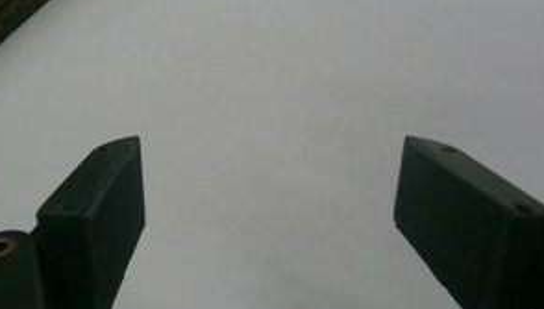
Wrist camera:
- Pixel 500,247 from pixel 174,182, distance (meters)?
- Going straight from pixel 500,247 to pixel 174,182 covers 0.17 m.
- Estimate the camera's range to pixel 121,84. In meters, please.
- The distance from the camera to pixel 121,84 is 0.28 m.
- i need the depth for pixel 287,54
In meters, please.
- Pixel 287,54 sits 0.25 m from the camera.
